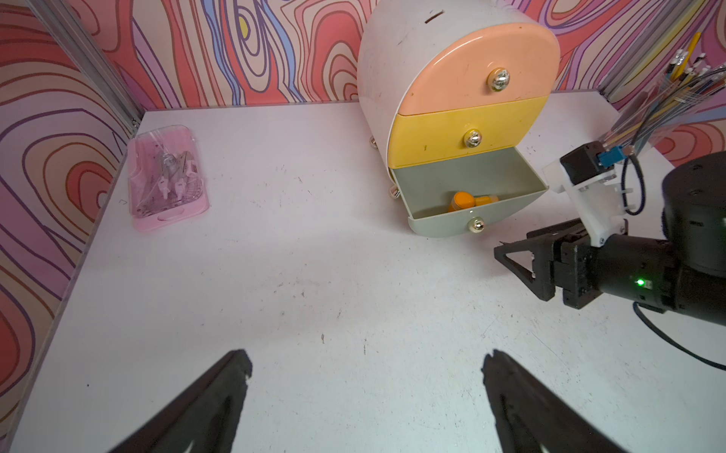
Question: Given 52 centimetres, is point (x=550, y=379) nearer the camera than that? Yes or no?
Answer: Yes.

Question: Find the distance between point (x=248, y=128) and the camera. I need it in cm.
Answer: 52.2 centimetres.

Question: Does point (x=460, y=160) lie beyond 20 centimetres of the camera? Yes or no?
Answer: Yes.

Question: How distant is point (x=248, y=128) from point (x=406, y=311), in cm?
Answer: 45.1 centimetres.

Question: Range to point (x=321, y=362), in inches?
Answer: 12.5 inches.

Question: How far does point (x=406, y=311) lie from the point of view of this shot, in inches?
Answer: 14.0 inches.

